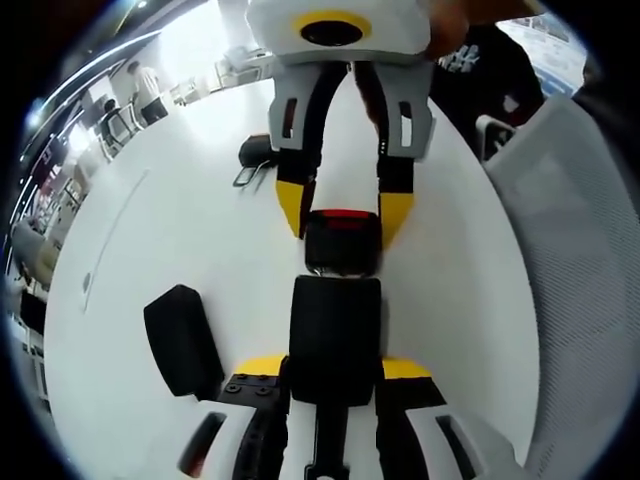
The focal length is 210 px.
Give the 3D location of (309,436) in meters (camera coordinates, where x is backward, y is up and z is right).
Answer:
(-0.098, -0.115, -0.013)

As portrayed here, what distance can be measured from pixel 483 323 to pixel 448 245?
70mm

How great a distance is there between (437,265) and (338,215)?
8.5cm

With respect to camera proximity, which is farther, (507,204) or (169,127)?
(169,127)

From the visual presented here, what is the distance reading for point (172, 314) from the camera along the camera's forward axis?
0.363 feet

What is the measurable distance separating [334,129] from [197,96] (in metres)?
4.482

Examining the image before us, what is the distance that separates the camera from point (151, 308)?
0.110 m

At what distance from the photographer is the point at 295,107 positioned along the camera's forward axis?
0.113 metres

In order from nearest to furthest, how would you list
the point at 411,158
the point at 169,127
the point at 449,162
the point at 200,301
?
the point at 411,158 < the point at 200,301 < the point at 449,162 < the point at 169,127

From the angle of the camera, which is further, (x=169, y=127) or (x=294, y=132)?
(x=169, y=127)

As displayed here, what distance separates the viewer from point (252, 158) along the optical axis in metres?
0.202

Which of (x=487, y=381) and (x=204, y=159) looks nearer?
(x=487, y=381)

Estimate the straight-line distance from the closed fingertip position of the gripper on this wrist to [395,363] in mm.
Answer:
38

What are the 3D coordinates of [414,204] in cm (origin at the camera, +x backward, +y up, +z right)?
(-17.8, 4.6, 7.6)

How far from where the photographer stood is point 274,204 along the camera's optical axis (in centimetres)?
18.5

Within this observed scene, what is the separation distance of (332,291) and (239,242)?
0.326 ft

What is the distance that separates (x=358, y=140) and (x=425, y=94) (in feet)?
0.507

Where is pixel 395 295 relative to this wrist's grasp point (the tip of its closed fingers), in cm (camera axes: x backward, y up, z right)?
(-2.6, 3.1, 4.2)

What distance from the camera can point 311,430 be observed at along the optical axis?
0.101 metres

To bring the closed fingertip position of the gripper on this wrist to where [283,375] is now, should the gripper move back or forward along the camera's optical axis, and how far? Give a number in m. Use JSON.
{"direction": "back", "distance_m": 0.033}

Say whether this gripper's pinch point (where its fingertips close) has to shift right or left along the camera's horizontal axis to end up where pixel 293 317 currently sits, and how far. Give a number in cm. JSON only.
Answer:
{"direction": "left", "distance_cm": 2.4}

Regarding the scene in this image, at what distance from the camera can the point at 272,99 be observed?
0.334 m

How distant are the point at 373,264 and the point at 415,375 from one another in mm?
83

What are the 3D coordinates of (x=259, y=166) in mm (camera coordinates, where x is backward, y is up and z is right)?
(-206, 97, -77)

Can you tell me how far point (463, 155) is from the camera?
21.7cm

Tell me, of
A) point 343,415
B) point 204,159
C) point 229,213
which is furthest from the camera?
point 204,159

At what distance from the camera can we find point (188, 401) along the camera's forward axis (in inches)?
4.18
